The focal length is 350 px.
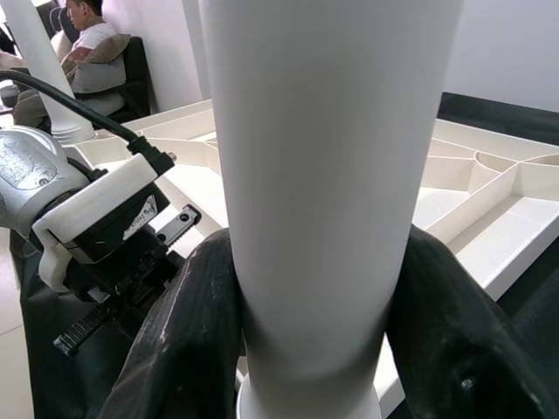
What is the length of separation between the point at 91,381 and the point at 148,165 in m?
0.138

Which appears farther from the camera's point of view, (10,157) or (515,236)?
(515,236)

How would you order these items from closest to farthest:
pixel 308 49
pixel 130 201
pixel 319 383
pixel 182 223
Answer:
1. pixel 308 49
2. pixel 319 383
3. pixel 130 201
4. pixel 182 223

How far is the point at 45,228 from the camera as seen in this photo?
0.153 meters

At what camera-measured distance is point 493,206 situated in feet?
0.975

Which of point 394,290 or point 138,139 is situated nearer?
point 394,290

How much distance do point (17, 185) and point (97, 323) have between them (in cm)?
8.7

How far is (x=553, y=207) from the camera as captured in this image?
0.910 ft

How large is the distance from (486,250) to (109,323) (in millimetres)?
273

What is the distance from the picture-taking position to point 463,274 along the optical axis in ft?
0.208

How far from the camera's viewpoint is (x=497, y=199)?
0.298 m

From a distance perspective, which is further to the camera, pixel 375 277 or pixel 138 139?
pixel 138 139

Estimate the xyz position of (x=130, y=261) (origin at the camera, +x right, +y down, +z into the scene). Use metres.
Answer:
(-0.084, 0.030, 0.197)

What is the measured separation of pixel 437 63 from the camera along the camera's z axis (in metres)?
0.053

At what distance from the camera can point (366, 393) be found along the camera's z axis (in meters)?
0.081

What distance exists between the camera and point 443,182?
13.27 inches

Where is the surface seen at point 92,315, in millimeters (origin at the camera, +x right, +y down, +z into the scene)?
(-108, 62, 200)

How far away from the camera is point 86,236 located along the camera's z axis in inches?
5.80

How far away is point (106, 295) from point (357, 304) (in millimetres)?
180

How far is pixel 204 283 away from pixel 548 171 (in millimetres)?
322

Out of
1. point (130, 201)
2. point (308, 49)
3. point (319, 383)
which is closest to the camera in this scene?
point (308, 49)

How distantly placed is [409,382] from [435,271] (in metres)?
0.021

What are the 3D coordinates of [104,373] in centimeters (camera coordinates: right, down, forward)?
(-10.5, 9.9, 20.8)
